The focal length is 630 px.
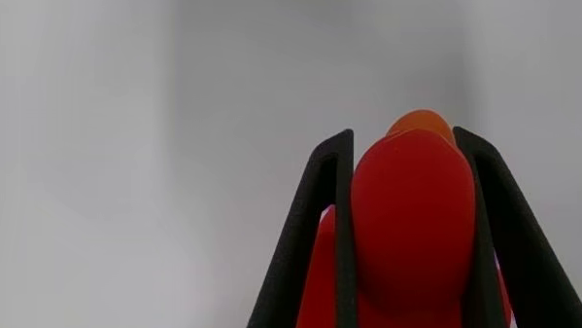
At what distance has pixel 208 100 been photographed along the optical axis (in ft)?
0.791

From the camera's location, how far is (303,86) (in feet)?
0.801

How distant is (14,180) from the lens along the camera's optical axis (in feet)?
0.757

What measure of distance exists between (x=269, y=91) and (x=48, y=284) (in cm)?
10.5

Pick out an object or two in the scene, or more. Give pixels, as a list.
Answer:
- red duck [412,226]

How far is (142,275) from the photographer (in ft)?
0.730

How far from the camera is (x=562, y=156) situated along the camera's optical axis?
241 mm

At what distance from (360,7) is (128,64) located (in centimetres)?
9.4

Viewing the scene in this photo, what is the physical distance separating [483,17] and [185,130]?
0.425 ft

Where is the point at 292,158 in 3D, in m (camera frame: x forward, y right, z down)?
(0.236, 0.001, -0.002)

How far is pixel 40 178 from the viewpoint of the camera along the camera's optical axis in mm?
231

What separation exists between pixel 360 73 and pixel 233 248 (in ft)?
0.275

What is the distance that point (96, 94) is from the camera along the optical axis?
24.0cm

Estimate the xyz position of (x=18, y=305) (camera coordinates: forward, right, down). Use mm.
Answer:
(219, -92, 48)

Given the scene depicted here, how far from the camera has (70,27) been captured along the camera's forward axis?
9.72 inches
